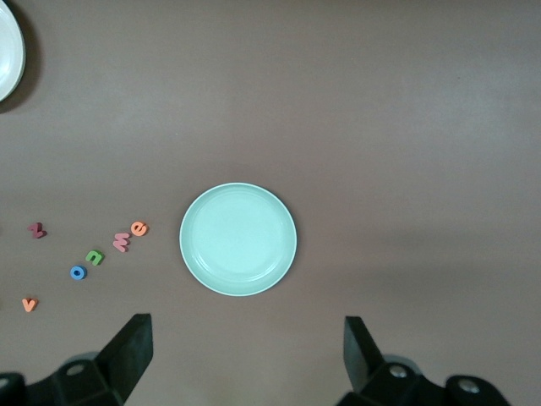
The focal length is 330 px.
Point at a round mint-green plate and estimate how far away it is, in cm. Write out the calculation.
Location: (237, 238)
Opposite edges: (179, 239), (296, 239)
Apparent size = 296 - 179 = 117 px
Actual size ≈ 19.9 cm
Distance from the camera = focal length * actual size / apparent size = 330 * 19.9 / 117 = 56.1 cm
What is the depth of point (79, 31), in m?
0.533
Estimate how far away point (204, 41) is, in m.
0.533
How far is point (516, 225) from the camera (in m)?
0.574
